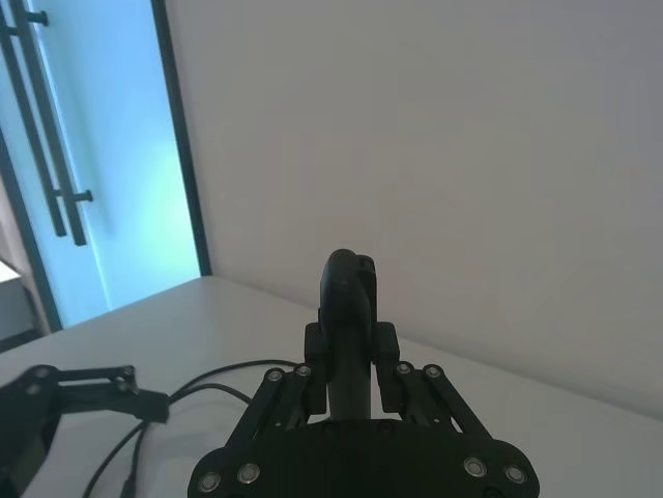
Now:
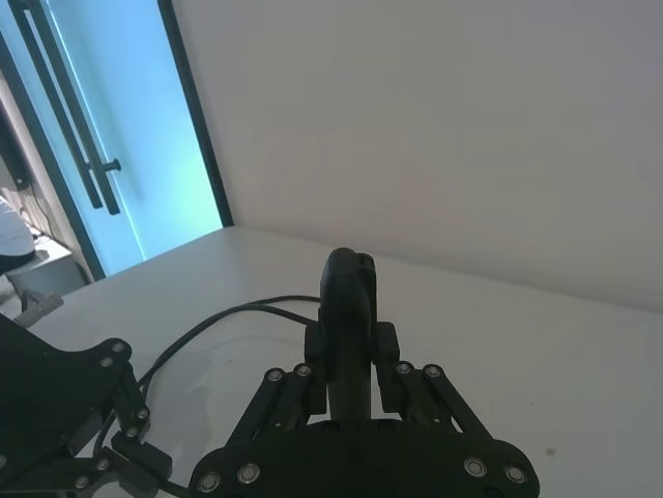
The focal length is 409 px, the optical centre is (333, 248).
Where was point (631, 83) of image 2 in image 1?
[582, 210]
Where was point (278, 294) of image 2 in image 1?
[260, 355]
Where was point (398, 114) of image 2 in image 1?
[385, 199]
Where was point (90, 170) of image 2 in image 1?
[58, 197]
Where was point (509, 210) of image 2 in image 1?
[477, 296]
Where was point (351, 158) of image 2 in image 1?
[337, 230]
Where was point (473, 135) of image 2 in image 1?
[451, 228]
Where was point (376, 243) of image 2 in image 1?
hidden
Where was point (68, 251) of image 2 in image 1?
[17, 274]
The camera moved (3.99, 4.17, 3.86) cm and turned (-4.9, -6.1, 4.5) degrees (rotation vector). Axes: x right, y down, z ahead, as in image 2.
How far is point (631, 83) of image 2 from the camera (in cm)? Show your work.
Same point in image 1: (582, 210)
Lens distortion: small
Without the rotation = (582, 210) rotated by (4.9, 6.1, -4.5) degrees = (645, 147)
Disparity in y = 147 - 83 = 64 px
Pixels from centre = 147 - 248 = -101 px
Depth = (focal length * move down - pixels from centre * move ahead) / disparity = (409 * 4.17 - (-101) * 3.86) / 64 = (1705.53 - (-389.86)) / 64 = 2095.39 / 64 = 32.7 cm
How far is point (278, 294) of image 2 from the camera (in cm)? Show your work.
Same point in image 1: (260, 355)
Lens distortion: small
Without the rotation = (260, 355) rotated by (4.9, 6.1, -4.5) degrees = (312, 321)
Disparity in x = 312 - 278 = 34 px
Pixels from centre = 312 - 333 = -21 px
Depth = (focal length * move right - pixels from centre * move ahead) / disparity = (409 * 3.99 - (-21) * 3.86) / 34 = (1631.91 - (-81.06)) / 34 = 1712.97 / 34 = 50.4 cm
